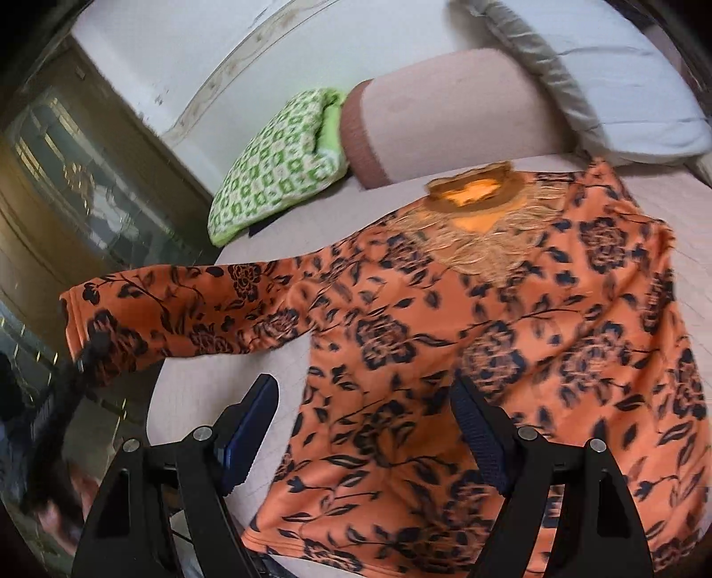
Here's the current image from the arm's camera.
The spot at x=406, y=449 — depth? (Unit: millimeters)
213 mm.
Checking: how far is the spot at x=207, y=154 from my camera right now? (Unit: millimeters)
928 mm.
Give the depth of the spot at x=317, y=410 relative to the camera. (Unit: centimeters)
29.2 cm.
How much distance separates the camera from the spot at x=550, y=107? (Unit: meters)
0.314 m.
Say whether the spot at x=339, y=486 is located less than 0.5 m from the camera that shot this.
Yes.
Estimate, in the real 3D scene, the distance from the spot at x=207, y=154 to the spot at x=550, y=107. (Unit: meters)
1.214 m.
